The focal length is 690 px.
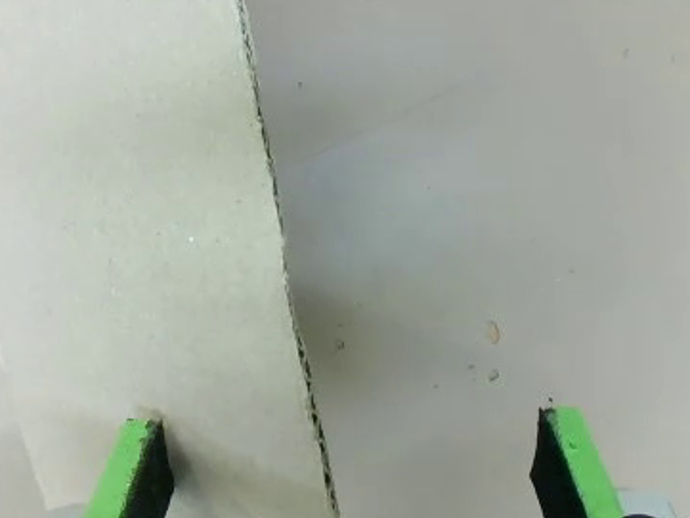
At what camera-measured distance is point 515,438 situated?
34.7 centimetres

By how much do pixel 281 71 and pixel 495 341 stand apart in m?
0.165

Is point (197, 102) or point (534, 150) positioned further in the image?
point (534, 150)

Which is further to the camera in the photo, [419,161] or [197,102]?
[419,161]

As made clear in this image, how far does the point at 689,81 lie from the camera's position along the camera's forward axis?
0.343 m

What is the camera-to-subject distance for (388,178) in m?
0.316

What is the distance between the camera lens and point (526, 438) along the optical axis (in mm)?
348

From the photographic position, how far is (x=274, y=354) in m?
0.113

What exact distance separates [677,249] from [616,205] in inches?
1.96

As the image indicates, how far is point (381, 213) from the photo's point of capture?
0.317 meters

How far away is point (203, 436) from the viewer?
130 mm

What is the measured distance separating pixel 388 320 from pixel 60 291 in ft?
0.645

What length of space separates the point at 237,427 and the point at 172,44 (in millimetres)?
68

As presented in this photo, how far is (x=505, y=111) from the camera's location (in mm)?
323

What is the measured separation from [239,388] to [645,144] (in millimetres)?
296

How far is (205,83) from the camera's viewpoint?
106 millimetres

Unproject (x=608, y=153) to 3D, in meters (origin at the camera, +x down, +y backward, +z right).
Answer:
(-0.053, -0.337, 0.136)

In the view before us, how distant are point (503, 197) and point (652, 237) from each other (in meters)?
0.093

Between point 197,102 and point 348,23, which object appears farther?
point 348,23

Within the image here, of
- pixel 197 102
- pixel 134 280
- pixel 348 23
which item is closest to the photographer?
pixel 197 102

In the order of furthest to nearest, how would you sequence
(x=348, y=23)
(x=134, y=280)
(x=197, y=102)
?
(x=348, y=23) > (x=134, y=280) > (x=197, y=102)

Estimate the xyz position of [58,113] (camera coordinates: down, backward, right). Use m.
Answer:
(-0.029, -0.132, -0.059)

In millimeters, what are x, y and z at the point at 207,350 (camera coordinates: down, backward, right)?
(17, -122, -25)
